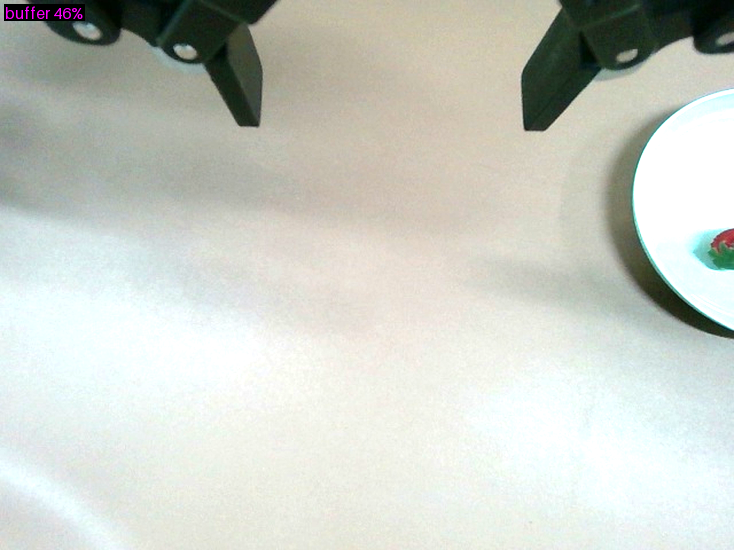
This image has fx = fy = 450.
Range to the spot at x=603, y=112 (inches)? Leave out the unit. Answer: 14.7
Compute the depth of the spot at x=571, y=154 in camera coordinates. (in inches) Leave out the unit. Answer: 14.4
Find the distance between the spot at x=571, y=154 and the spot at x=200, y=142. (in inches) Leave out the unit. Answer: 12.6
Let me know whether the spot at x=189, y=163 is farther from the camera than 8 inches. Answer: Yes.
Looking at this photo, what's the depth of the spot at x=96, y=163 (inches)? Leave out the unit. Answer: 15.6
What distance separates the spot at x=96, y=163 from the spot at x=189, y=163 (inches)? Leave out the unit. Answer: 3.4
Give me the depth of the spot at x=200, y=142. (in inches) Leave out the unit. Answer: 15.6
